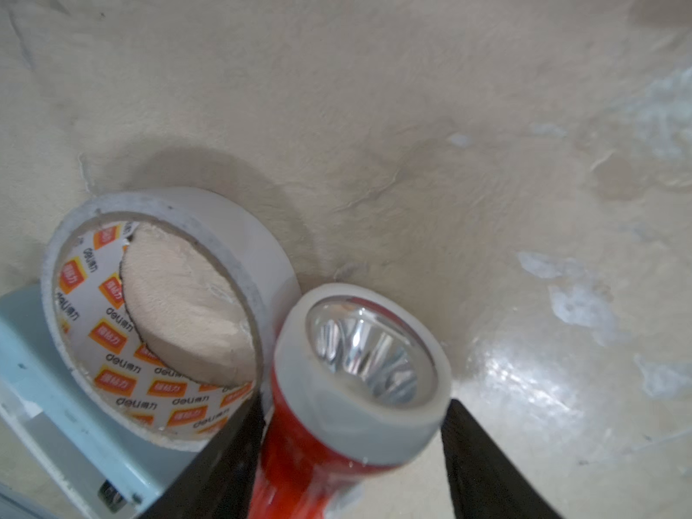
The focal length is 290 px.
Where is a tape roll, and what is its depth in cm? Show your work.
Pixel: (174, 409)
Endpoints: (72, 375), (271, 235)
Apparent size = √((271 - 72)² + (375 - 235)²) = 243 px
Real size ≈ 9.3 cm
Depth = focal length × real size / apparent size = 290 × 9.3 / 243 = 11.1 cm
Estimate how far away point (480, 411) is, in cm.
10.5
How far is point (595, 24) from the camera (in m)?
0.072
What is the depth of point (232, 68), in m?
0.091
